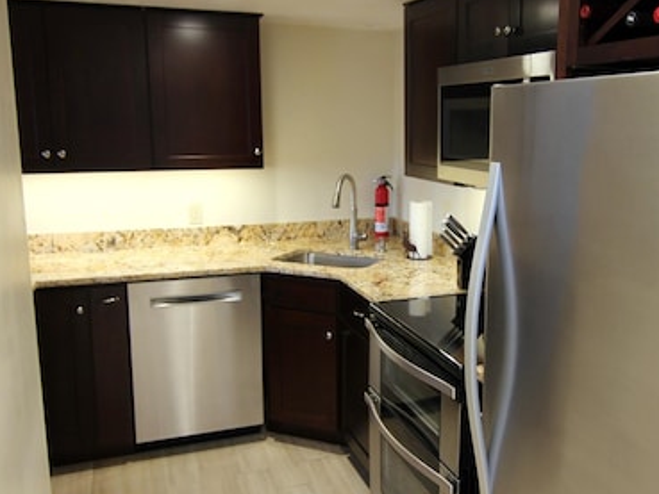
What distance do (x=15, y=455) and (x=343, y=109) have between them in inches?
110

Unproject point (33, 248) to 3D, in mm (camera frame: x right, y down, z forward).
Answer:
(-1501, 9, 3751)

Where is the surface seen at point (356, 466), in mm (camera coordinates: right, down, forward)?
(133, 1037, 3283)

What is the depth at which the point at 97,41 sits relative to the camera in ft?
11.2

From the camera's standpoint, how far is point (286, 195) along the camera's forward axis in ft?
13.5

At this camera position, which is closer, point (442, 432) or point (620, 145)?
point (620, 145)

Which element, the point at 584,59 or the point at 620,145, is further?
the point at 584,59

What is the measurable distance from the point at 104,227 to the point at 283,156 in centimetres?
104

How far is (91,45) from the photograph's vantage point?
11.2 feet

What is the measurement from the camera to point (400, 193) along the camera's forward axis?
4.18 m

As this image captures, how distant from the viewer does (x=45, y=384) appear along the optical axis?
3325 mm

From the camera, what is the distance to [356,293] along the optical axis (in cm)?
304

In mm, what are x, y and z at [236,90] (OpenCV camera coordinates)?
(-466, -806, 3641)

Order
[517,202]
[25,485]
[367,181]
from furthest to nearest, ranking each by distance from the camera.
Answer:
[367,181] > [25,485] > [517,202]

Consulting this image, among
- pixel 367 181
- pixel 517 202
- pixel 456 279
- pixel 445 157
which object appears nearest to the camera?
pixel 517 202

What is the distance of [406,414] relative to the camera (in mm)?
2452

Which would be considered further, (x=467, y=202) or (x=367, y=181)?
(x=367, y=181)

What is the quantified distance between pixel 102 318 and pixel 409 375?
5.27 ft

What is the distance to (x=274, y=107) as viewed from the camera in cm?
400

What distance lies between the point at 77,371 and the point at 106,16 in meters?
1.66

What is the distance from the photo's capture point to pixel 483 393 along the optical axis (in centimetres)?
165

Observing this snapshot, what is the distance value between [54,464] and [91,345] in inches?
24.3

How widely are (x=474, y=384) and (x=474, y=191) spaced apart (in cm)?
178
